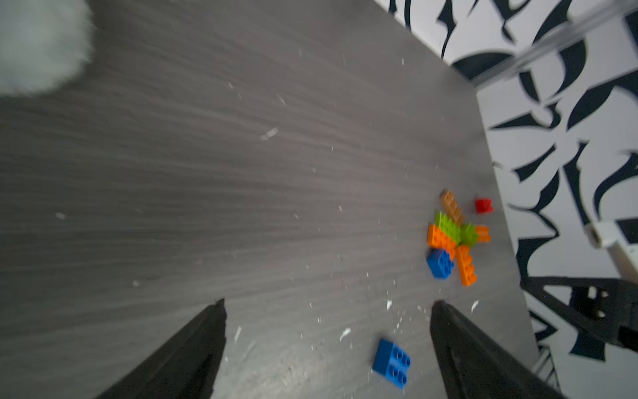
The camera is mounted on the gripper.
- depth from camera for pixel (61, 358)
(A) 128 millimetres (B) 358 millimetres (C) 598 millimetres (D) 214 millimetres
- (A)
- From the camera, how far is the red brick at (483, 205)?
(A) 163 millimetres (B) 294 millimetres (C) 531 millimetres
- (C)
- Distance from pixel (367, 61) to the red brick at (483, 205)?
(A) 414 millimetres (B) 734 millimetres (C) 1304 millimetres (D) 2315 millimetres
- (A)
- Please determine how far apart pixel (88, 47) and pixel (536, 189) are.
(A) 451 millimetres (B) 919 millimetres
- (B)
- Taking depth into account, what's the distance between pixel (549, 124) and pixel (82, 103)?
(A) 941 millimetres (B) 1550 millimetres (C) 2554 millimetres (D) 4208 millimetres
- (A)
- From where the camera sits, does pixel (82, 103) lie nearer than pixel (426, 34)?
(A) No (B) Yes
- (B)
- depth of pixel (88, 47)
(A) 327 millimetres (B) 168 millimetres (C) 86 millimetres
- (B)
